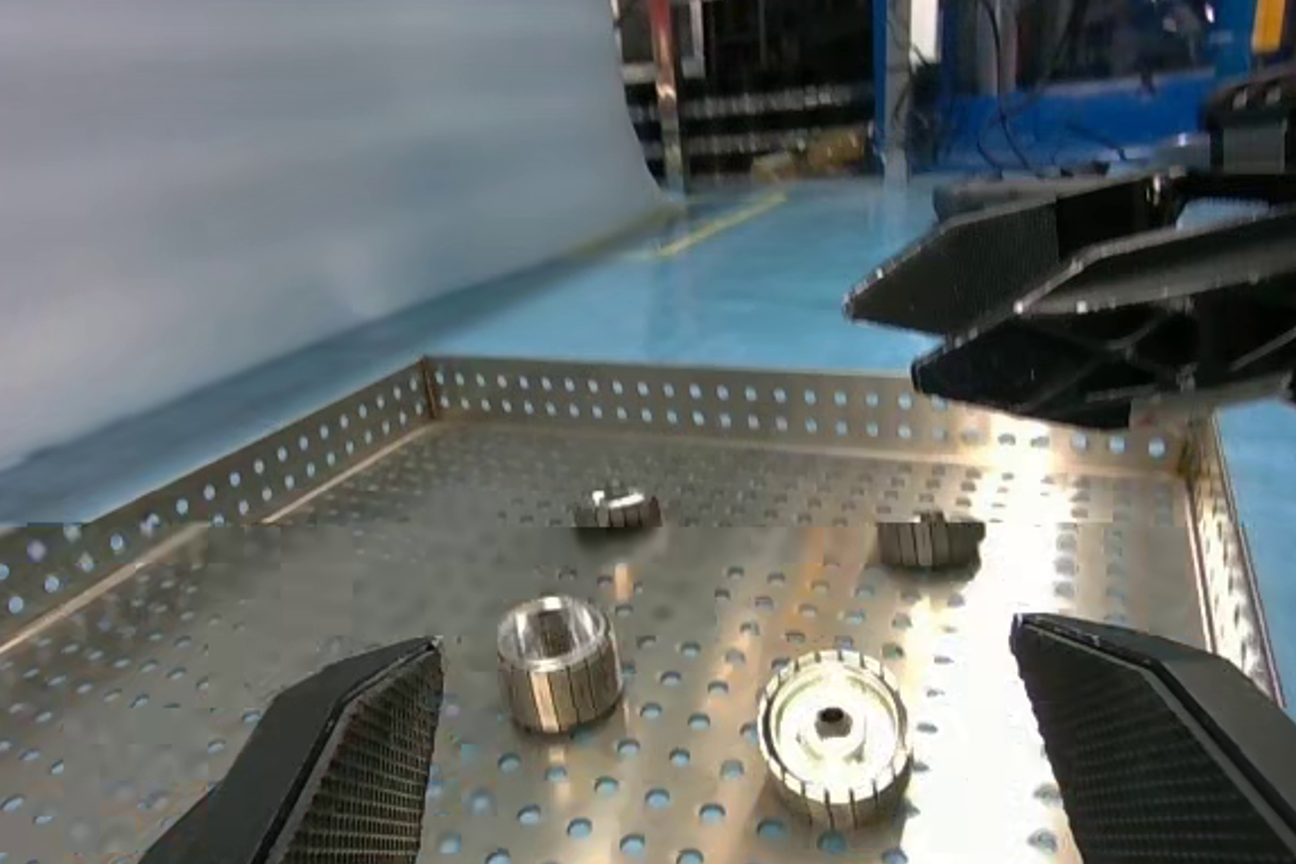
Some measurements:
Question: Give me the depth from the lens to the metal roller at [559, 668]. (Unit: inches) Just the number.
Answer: 10.1

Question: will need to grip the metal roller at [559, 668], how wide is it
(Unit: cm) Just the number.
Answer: 3.4

